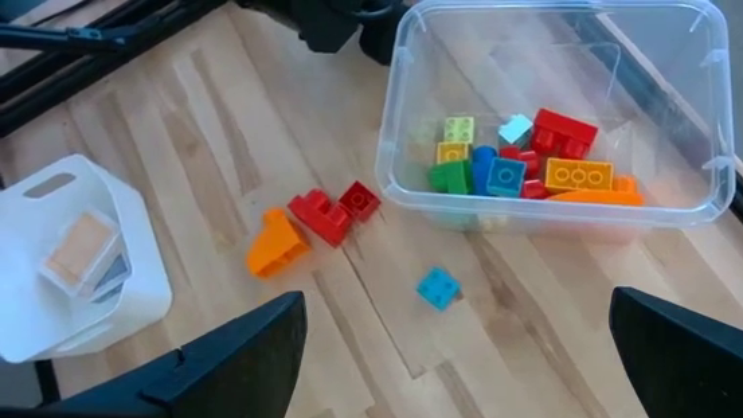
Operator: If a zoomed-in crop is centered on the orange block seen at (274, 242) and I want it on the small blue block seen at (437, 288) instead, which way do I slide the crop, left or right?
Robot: Right
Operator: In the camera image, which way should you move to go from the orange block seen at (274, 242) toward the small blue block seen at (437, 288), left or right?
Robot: Right
